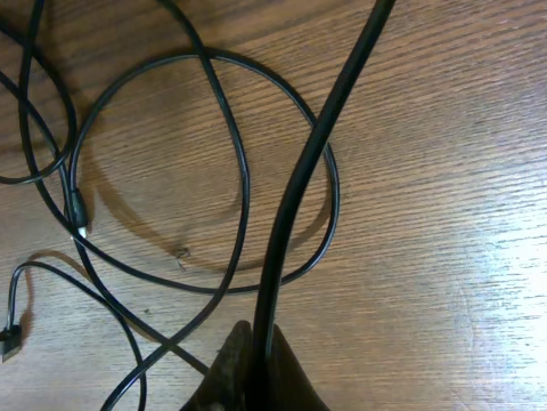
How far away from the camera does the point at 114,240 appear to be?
7.75 inches

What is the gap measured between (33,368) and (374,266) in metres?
0.25

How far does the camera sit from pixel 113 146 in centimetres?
17.6

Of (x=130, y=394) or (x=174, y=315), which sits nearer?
(x=174, y=315)

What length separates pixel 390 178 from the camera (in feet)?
0.51

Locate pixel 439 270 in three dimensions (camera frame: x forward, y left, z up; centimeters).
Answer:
(16.6, -7.3, -2.9)

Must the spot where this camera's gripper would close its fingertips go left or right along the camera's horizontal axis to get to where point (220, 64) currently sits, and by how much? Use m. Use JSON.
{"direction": "left", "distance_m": 0.018}

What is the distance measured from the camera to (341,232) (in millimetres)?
169

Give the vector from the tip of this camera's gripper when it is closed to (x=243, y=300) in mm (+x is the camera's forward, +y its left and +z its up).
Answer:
(99, 12, -15)

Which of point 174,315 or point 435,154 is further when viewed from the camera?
point 174,315

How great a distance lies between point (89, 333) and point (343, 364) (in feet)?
0.52

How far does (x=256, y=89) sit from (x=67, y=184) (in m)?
0.11

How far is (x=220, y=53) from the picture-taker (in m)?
0.15

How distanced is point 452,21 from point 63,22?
0.519 ft

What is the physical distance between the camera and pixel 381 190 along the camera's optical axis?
0.16m

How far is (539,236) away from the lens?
15.2cm

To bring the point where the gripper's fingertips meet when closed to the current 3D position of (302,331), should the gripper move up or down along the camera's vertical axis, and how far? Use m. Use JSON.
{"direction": "down", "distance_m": 0.031}

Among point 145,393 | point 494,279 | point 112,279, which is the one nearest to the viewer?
point 494,279

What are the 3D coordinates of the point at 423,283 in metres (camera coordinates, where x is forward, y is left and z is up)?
(0.170, -0.068, -0.036)

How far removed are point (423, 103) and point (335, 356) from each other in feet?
0.43

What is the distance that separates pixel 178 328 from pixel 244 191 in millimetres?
98

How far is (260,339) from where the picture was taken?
0.251 ft

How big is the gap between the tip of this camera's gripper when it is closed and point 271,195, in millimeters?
84

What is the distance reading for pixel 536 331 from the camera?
0.17m

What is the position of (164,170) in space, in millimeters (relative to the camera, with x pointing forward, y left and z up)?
(175, 52, 17)

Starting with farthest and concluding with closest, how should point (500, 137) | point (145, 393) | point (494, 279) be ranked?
1. point (145, 393)
2. point (494, 279)
3. point (500, 137)
